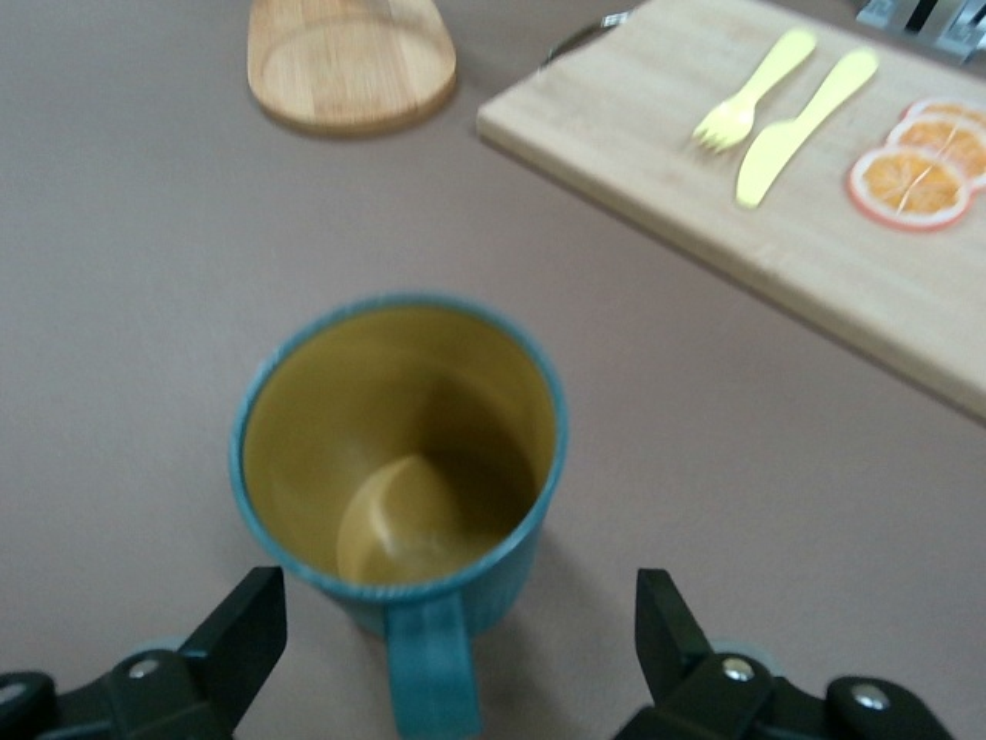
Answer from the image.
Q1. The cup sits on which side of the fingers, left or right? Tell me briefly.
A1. Left, I think.

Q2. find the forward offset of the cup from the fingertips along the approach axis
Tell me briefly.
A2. 67 millimetres along the approach axis.

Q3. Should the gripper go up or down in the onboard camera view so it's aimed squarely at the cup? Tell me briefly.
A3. Looks like up.

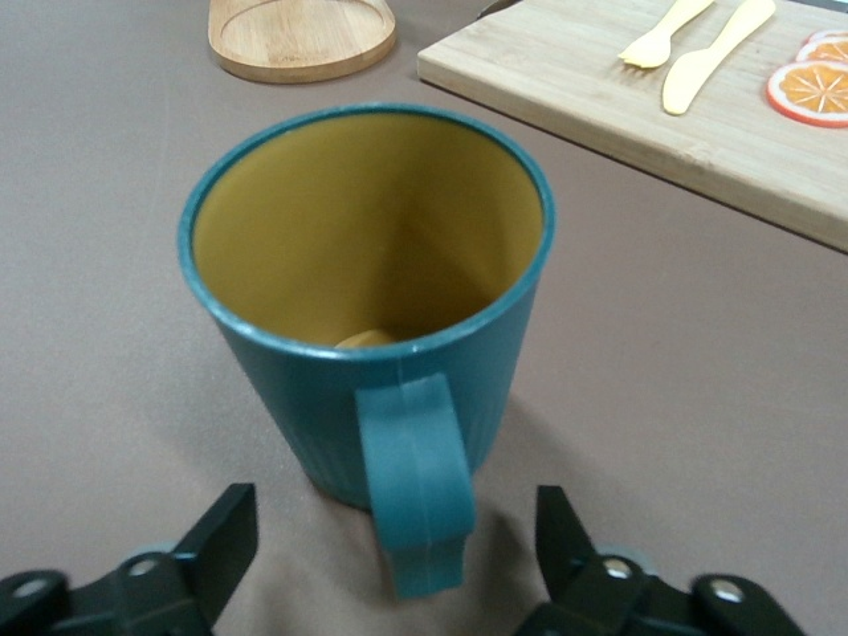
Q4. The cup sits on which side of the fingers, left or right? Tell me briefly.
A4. Left, I think.

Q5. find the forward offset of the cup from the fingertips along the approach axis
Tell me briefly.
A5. 13 millimetres along the approach axis.

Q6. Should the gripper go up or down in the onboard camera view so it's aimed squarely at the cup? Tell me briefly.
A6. Looks like up.

